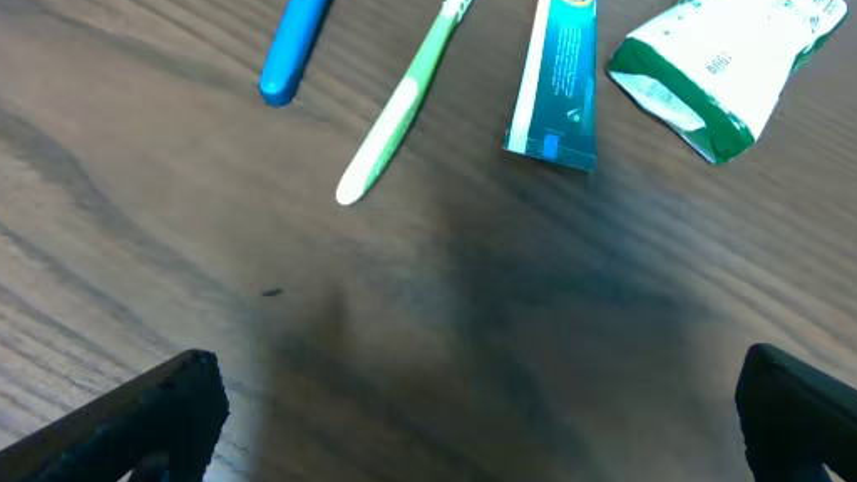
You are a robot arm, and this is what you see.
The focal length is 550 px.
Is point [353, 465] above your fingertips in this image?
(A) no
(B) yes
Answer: (A)
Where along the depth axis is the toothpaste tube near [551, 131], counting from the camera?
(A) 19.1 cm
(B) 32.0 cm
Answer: (A)
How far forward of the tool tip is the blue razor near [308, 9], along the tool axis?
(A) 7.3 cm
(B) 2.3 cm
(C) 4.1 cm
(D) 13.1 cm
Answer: (D)
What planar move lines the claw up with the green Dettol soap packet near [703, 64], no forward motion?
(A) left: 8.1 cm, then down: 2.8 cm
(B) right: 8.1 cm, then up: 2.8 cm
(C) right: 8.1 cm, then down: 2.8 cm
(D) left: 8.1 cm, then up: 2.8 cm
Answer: (B)
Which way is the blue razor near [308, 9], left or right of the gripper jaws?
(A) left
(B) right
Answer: (A)
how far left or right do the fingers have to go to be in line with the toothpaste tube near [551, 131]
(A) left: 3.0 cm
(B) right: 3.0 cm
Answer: (B)
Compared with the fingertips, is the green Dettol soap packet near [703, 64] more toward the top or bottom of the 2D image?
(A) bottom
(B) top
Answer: (B)
